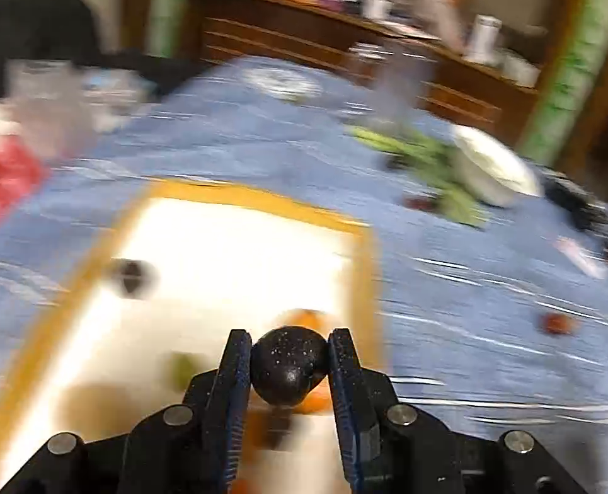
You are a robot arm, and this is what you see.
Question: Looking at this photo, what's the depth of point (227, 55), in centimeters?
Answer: It's about 118.3 centimeters away.

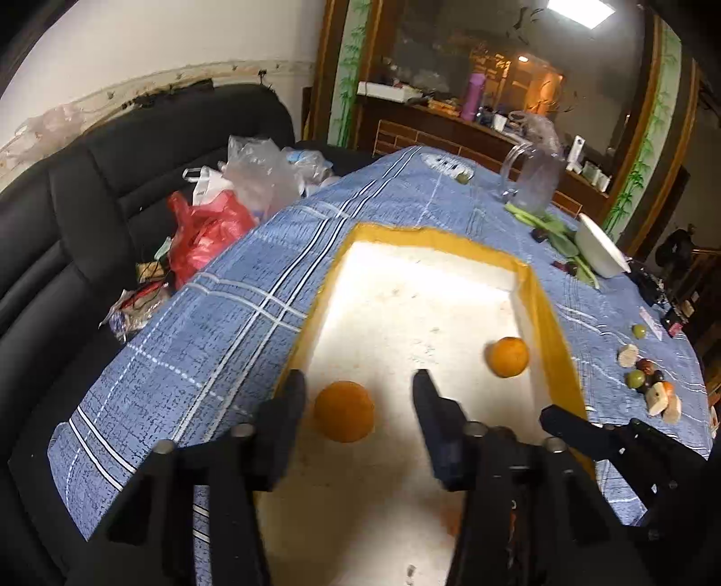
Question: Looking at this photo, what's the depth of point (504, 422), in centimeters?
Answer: It's about 17.0 centimeters away.

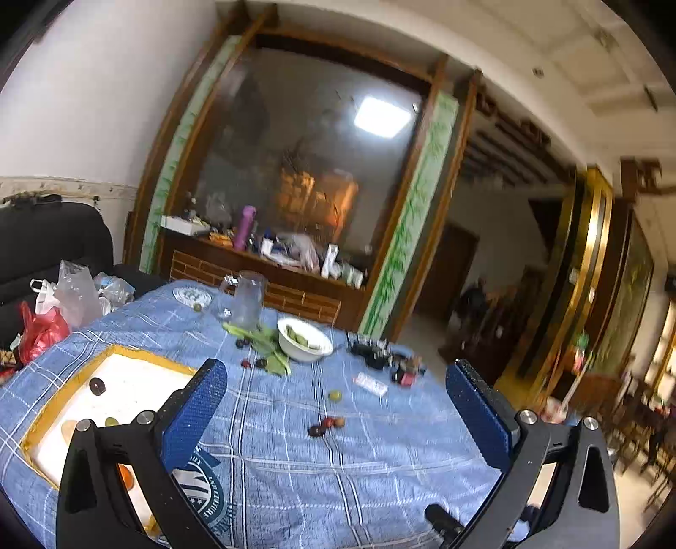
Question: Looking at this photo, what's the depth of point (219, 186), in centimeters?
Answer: It's about 136.5 centimeters away.

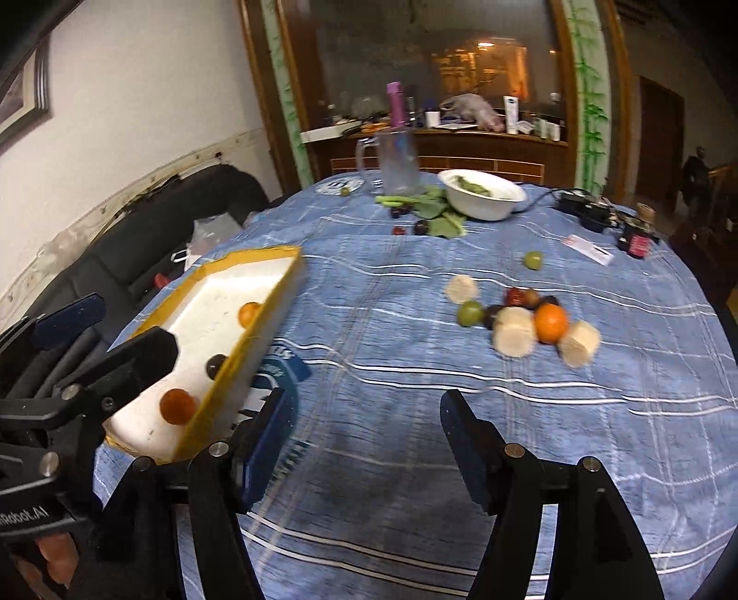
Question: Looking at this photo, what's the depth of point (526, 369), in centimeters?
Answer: It's about 20.7 centimeters away.

